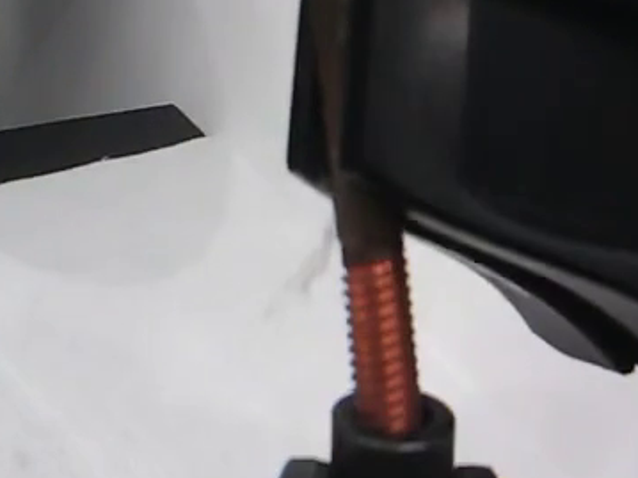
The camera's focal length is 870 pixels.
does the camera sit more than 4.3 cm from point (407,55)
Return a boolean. true
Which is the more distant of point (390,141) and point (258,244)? point (258,244)
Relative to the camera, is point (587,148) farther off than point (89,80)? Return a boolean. false
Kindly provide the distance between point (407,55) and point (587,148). 2.4 cm
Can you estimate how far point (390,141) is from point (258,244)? 50.7 cm
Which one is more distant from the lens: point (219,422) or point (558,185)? point (219,422)
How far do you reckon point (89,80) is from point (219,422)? 41.4 cm
